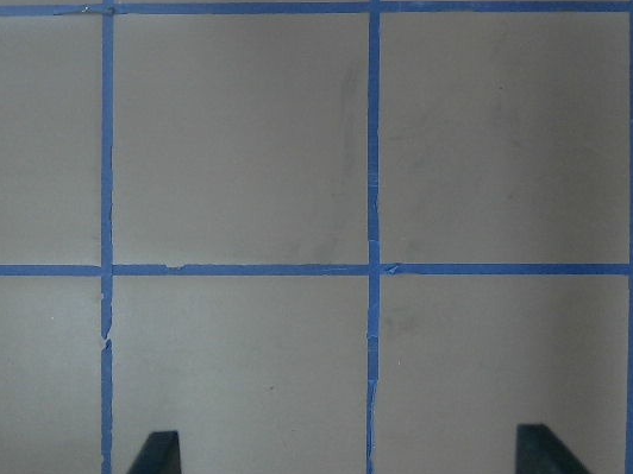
Find the real distance, not the image one, between the spot at pixel (361, 38) and the spot at pixel (412, 457). [centimetres]
38.4

Looking at this photo, what's the depth of the spot at pixel (311, 174) in centimetres?
50.1

How far is the spot at pixel (311, 174) away from the spot at pixel (205, 400) in centimetres?
22.9

What's the z-distance of the spot at pixel (361, 38) from the camera in centimetres?
50.0

